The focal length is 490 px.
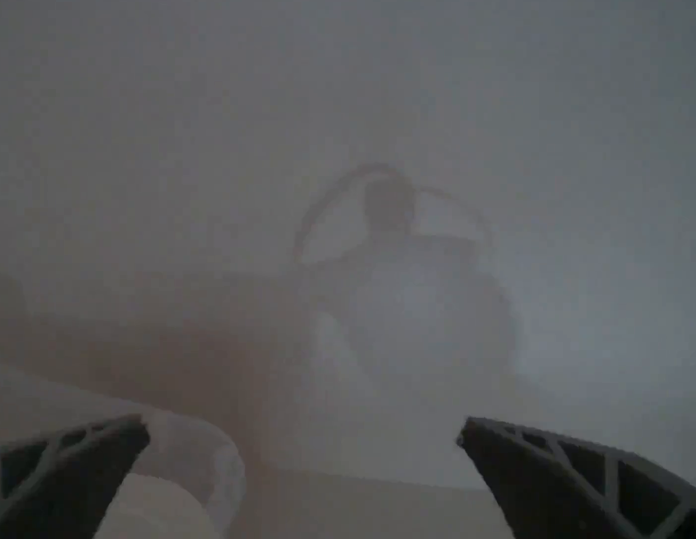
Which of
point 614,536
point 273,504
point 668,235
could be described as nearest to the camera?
point 614,536

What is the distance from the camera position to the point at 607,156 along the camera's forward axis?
1.014 ft

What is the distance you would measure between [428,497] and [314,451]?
0.135m

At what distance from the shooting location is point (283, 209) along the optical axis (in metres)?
0.358

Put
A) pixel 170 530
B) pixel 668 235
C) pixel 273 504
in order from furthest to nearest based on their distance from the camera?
pixel 273 504
pixel 668 235
pixel 170 530

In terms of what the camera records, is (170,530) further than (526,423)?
No

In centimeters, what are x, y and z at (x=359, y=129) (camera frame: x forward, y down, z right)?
(31.9, -9.3, 0.8)

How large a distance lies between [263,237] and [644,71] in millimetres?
278

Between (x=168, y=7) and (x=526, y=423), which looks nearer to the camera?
(x=168, y=7)

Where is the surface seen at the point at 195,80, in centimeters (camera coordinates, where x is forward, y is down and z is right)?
(31.1, -12.7, -10.0)

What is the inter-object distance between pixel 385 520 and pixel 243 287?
29.2 cm

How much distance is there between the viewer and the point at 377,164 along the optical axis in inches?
13.00

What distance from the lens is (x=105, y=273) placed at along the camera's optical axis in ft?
1.348

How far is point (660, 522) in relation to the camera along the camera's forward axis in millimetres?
69

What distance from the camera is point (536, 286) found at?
0.368m

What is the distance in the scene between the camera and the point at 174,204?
0.365 metres

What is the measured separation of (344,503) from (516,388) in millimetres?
225

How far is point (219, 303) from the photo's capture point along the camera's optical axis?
0.415 m

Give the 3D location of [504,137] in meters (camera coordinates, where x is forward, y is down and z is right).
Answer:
(0.311, -0.085, 0.101)

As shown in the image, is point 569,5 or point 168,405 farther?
point 168,405

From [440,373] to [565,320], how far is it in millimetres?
114

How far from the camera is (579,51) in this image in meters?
0.277

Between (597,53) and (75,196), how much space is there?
15.23 inches
